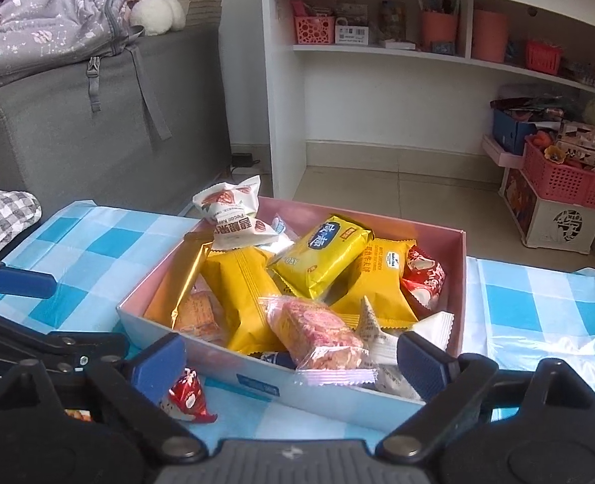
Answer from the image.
Is the spot at <421, 114> less than 200 centimeters from the camera?
A: No B: Yes
Answer: B
How much distance separates the camera from the spot at <496, 80>?
A: 52.1 centimeters B: 100.7 centimeters
Answer: B
If you measured from the camera, how much farther would the spot at <141, 84> be than the spot at <99, 459>?
A: 40.6 centimeters B: 104.9 centimeters C: 65.2 centimeters D: 168.7 centimeters
Answer: C
Find the depth of the spot at <417, 404>.
A: 19.4 centimeters B: 32.0 centimeters
Answer: A
